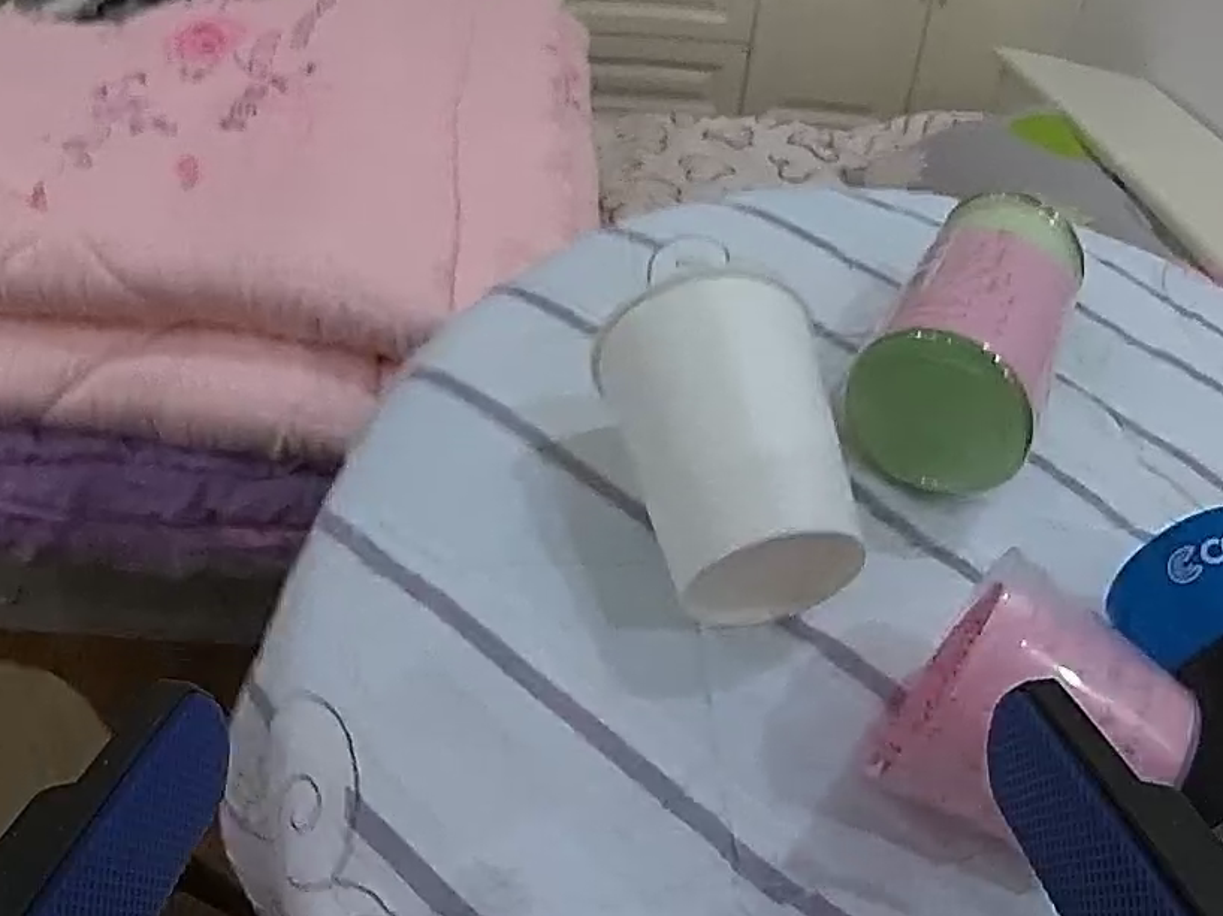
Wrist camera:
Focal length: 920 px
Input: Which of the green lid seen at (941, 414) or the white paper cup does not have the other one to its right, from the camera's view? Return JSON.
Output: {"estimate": "the green lid"}
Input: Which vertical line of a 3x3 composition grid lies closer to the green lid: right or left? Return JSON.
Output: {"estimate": "right"}
